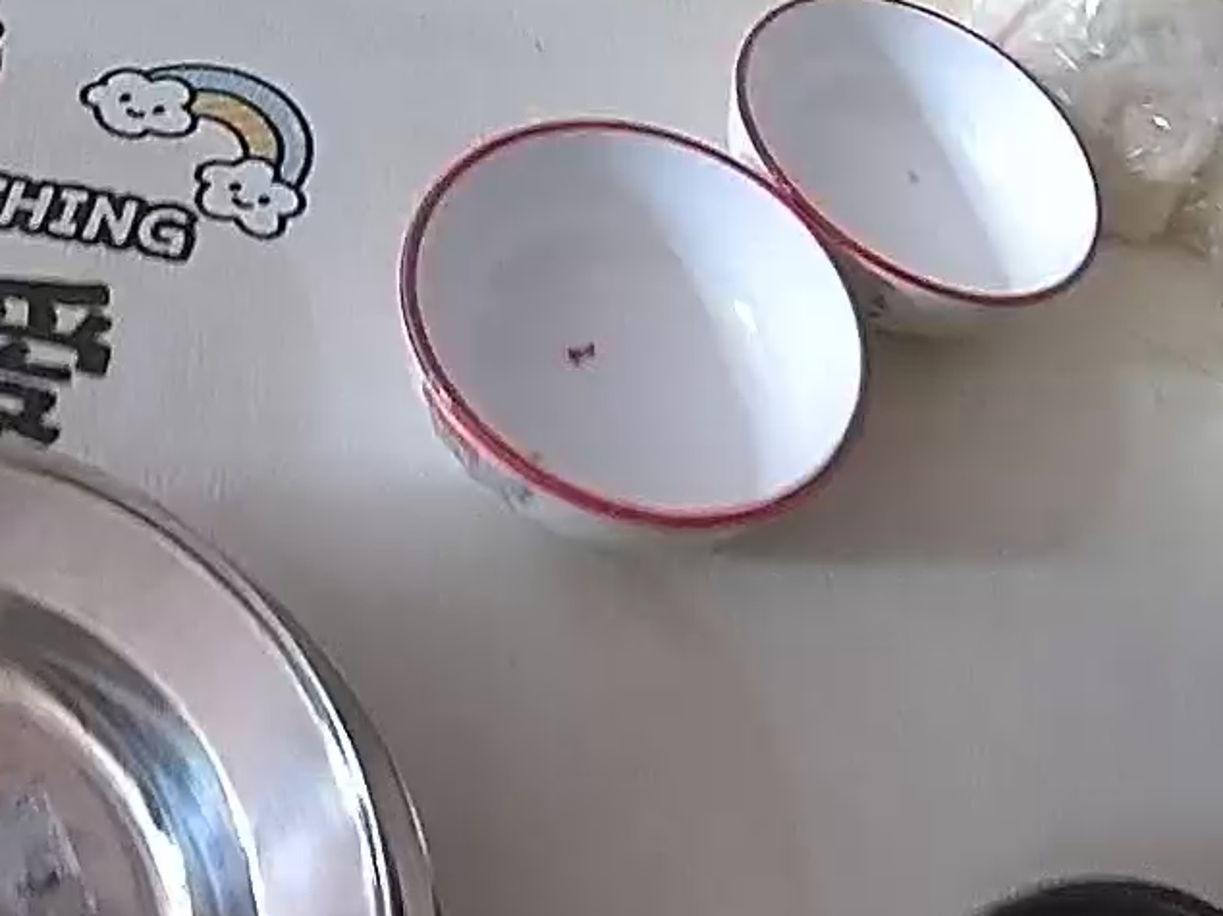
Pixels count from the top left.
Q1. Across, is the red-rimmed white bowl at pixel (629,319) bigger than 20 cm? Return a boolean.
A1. False

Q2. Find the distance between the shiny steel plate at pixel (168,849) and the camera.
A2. 22.6 cm.

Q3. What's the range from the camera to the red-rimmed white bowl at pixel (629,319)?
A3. 29.0 cm.

